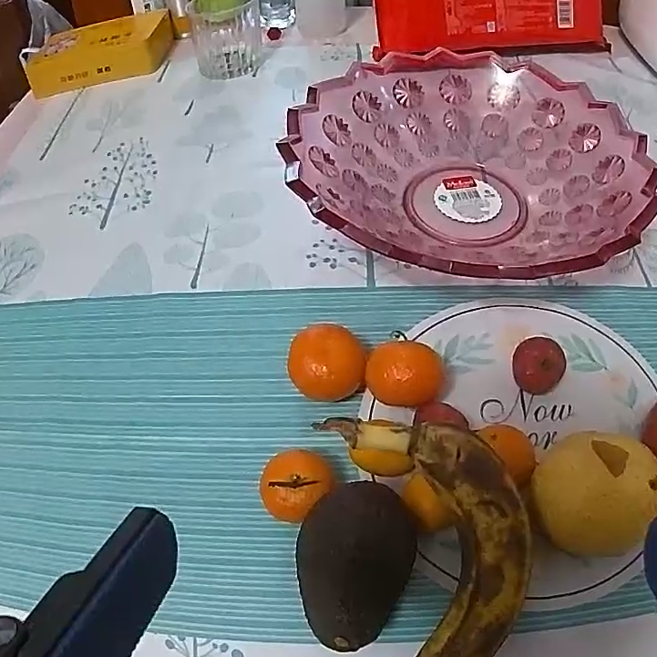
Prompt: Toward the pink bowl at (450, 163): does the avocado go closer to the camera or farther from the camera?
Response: farther

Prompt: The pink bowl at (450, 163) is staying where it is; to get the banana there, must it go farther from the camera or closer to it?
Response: farther

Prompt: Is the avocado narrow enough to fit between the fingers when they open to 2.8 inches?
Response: yep

